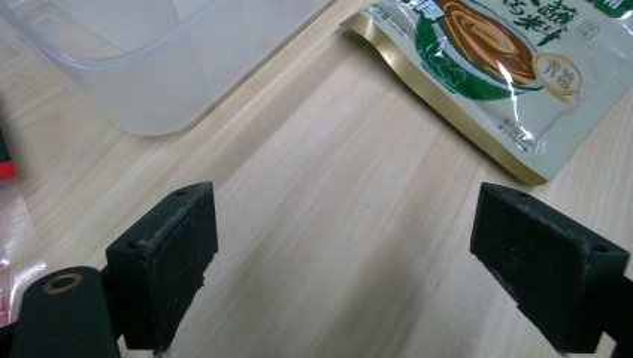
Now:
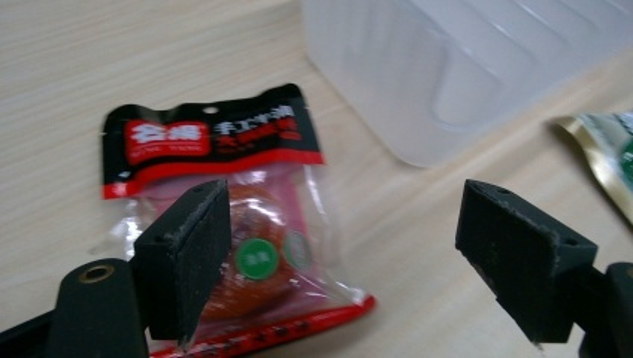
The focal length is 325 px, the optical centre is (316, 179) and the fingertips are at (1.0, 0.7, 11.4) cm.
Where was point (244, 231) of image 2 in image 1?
out of view
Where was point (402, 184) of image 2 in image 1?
[151, 164]
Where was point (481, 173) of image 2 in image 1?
[261, 115]
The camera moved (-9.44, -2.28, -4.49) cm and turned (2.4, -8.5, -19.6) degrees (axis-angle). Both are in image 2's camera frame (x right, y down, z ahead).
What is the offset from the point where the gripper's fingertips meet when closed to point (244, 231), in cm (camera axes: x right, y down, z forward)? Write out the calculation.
Same point in image 1: out of view, so can't triangulate
Depth ≈ 14.6 cm
Right of the camera = (x - centre x) × depth / focal length = (244 - 316) × 14.6 / 325 = -3.2 cm
Down from the camera = (y - centre y) × depth / focal length = (231 - 179) × 14.6 / 325 = 2.3 cm
From the fingertips = (right, down, depth) - fingertips = (-3.2, 2.3, 14.6) - (1.0, 0.7, 11.4) = (-4.2, 1.6, 3.2) cm
Between the fingers? no
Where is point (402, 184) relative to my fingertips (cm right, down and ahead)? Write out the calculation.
Same point in image 1: (151, 164)
Lens distortion: small
With the camera's turn undone = (151, 164) rotated by (-2.4, 8.5, 19.6) degrees = (219, 135)
Shift in x = 219 - 402 = -183 px
Pixels from centre = 219 - 316 = -97 px
Depth = (focal length × move right - pixels from centre × move ahead) / shift = (325 × (-9.44) - (-97) × (-4.49)) / (-183) = (-3068 - 435.53) / (-183) = -3503.53 / (-183) = 19.1 cm
Right of the camera = (x - centre x) × depth / focal length = (402 - 316) × 19.1 / 325 = 5.1 cm
Down from the camera = (y - centre y) × depth / focal length = (184 - 179) × 19.1 / 325 = 0.3 cm
From the fingertips = (right, down, depth) - fingertips = (5.1, 0.3, 19.1) - (1.0, 0.7, 11.4) = (4.1, -0.4, 7.7) cm
Between the fingers? no
